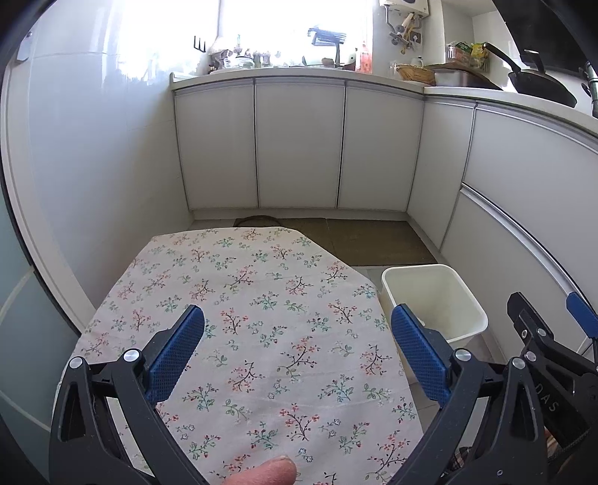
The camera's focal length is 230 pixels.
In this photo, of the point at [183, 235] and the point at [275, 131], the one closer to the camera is the point at [183, 235].
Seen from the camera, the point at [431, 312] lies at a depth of 554 mm.
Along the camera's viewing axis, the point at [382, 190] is 1117 mm out.
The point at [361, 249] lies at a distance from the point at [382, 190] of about 348 mm.
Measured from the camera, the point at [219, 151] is 989 mm away.
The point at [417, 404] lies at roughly 438 mm from the camera.
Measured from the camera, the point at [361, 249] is 1026 mm away.
